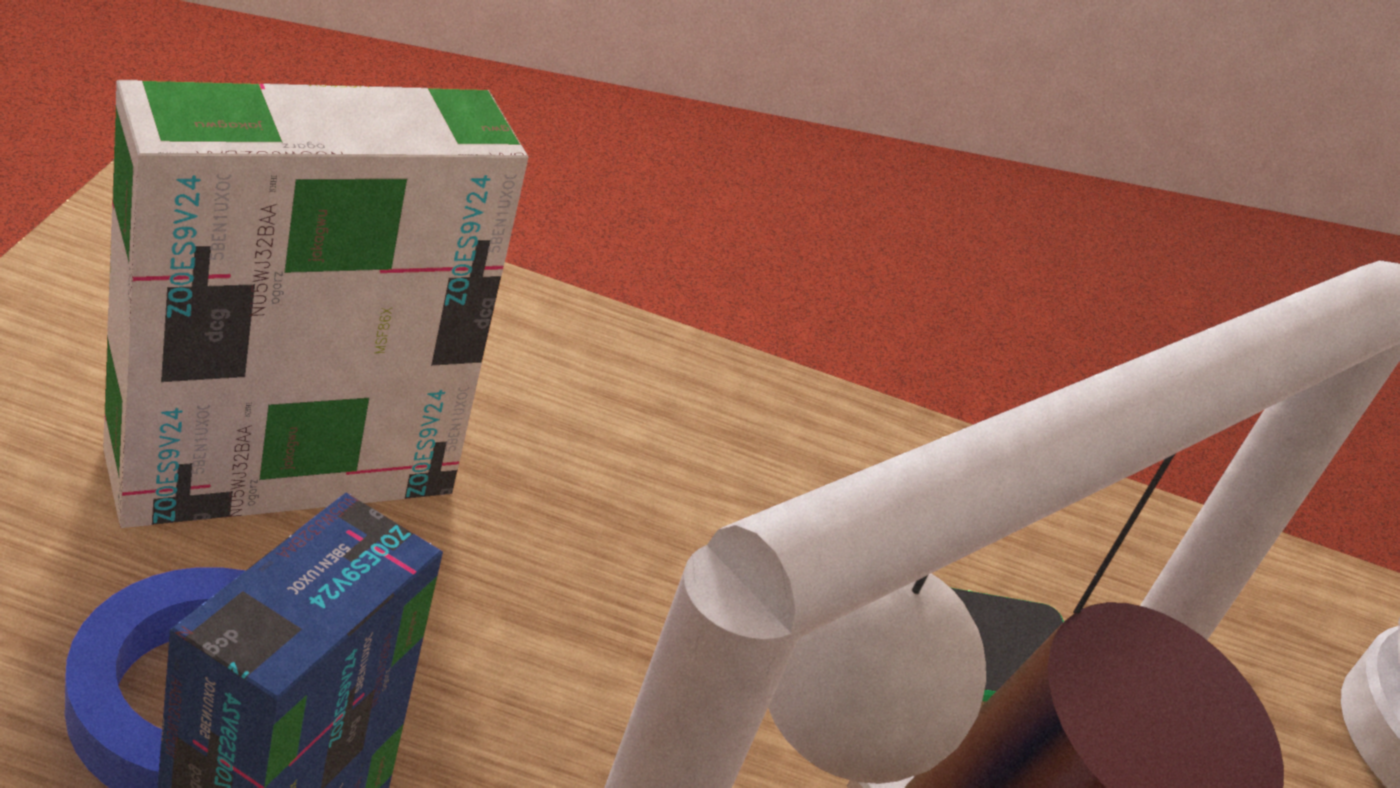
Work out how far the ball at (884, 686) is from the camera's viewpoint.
About 36 centimetres.

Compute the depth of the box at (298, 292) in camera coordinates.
About 68 centimetres.

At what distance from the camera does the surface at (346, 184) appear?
About 65 centimetres.

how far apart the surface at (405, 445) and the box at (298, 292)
About 12 centimetres.

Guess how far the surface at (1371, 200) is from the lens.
About 339 centimetres.

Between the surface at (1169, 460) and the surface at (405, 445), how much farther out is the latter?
About 32 centimetres.

